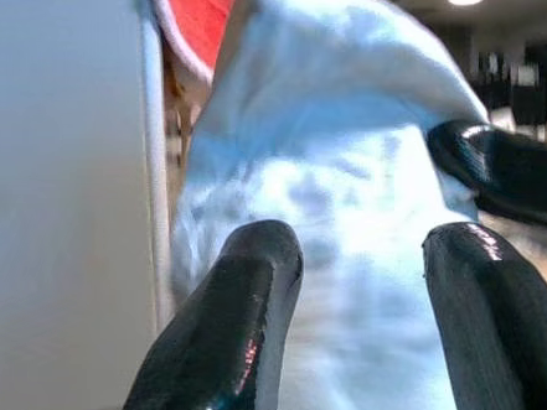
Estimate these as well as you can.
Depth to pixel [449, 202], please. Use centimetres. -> 18.9
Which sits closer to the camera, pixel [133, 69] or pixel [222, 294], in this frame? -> pixel [222, 294]
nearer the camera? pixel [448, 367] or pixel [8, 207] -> pixel [448, 367]
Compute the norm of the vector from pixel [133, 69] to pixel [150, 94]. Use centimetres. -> 2.0
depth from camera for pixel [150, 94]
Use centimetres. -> 35.8
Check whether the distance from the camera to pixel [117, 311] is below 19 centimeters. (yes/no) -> No.
